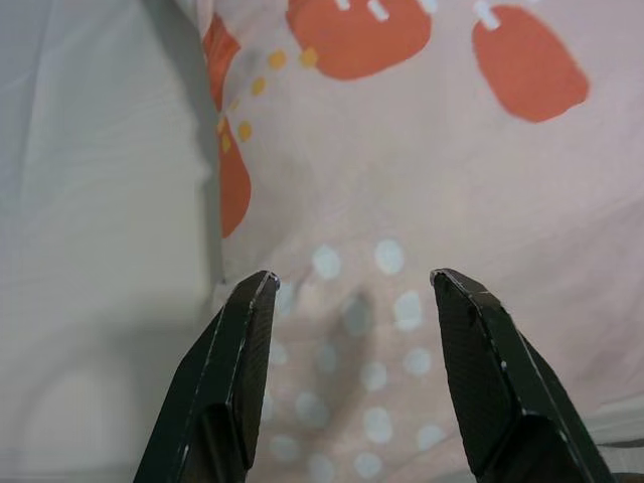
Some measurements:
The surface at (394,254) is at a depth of 16.3cm.
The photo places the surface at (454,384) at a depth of 9.6cm.
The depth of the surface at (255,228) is 19.3cm.
